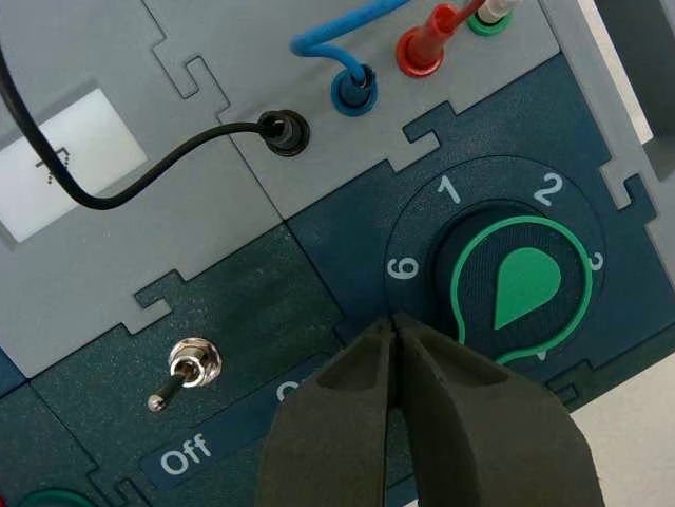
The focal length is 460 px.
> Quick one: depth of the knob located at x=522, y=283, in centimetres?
Around 12cm.
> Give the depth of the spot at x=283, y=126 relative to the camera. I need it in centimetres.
11cm, roughly.
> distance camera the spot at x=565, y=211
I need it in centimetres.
Estimated at 14cm.
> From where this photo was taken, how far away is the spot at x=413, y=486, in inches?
It's roughly 6in from the lens.
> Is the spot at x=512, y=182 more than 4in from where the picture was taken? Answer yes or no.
yes
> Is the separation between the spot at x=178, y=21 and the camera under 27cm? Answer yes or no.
yes
